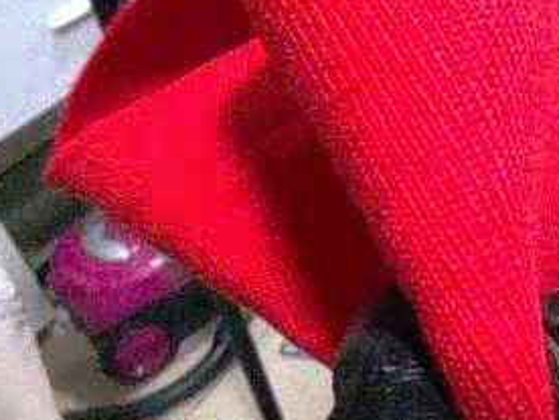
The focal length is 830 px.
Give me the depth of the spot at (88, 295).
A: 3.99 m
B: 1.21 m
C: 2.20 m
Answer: B
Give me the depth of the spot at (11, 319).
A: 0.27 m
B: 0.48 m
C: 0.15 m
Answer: B
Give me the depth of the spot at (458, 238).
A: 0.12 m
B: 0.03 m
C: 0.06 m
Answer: C
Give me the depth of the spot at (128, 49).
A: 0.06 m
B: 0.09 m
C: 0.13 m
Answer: C
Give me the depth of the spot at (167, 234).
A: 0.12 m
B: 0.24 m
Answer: A
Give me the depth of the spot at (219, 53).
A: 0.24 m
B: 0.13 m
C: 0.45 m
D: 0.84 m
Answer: B
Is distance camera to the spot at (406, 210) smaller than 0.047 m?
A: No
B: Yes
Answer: A
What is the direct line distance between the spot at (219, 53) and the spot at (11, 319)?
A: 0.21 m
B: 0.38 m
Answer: B
